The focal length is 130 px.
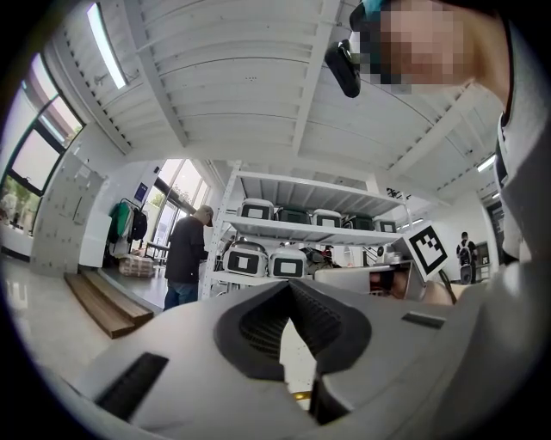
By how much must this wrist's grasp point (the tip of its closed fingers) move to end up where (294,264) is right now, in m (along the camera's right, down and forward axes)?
(0.091, 0.296, 0.838)

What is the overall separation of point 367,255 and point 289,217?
3.666m

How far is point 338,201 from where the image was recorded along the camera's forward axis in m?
1.360

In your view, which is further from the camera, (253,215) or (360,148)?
(360,148)

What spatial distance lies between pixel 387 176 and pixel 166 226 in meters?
5.717

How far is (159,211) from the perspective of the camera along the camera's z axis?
115.15 inches

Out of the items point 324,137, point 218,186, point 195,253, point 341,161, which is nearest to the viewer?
point 195,253

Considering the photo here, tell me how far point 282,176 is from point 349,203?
0.825m

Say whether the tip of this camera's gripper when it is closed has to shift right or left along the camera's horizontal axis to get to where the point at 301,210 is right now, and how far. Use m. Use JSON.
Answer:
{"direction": "right", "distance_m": 0.176}

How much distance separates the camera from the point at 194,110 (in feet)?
4.097

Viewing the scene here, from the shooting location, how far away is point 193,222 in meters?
1.102

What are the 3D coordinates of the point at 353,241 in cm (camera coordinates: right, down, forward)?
(77.6, 25.6, 127.8)

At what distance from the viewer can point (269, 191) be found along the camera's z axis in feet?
4.303

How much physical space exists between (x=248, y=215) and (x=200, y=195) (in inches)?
201.98

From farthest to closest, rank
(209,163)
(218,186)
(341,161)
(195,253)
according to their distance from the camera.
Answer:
(218,186) > (209,163) > (341,161) > (195,253)

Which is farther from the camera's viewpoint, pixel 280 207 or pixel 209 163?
pixel 209 163

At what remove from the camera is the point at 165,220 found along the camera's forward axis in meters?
3.208

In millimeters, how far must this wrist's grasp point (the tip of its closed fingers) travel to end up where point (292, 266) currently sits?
891

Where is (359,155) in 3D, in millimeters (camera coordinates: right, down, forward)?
(1290, -1026, 1833)

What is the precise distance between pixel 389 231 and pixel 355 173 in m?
1.166

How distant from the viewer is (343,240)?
119.8 cm

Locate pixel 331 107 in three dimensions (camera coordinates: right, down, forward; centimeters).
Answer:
(59.4, -131.2, 121.0)

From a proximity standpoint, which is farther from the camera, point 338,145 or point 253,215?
point 338,145

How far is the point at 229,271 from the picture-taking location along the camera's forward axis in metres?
0.869

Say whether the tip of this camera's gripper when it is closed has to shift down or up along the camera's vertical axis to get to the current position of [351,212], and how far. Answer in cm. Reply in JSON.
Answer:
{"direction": "up", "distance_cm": 12.5}

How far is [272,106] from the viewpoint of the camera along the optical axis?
50.41 inches

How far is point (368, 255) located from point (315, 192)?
3519 mm
